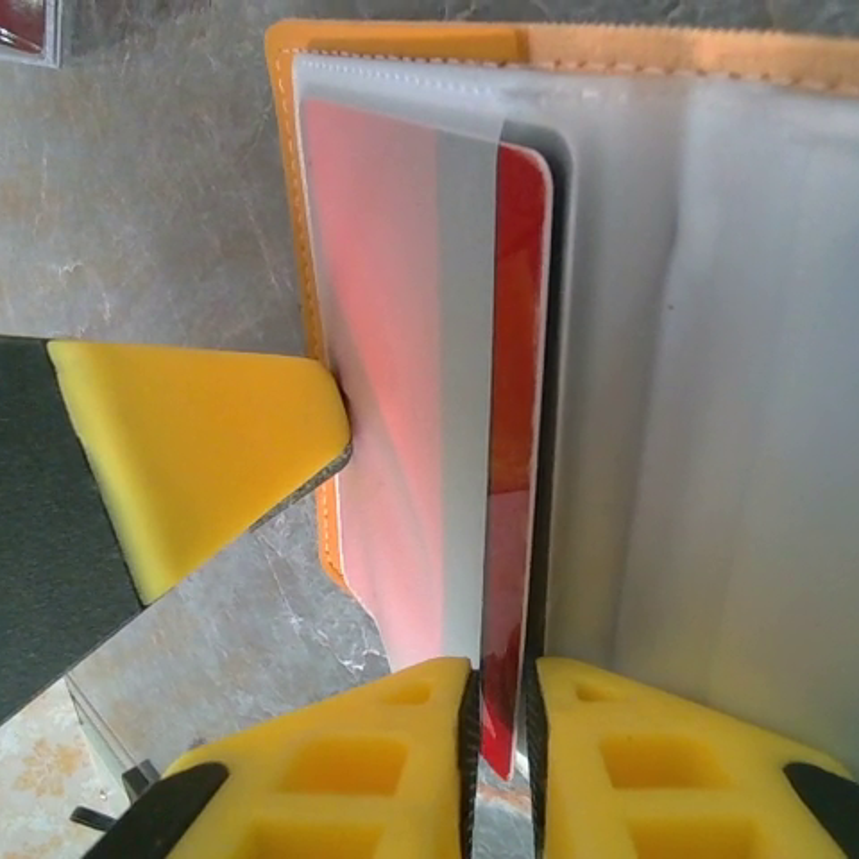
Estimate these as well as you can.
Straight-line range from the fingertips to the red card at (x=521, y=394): 4.3 cm.
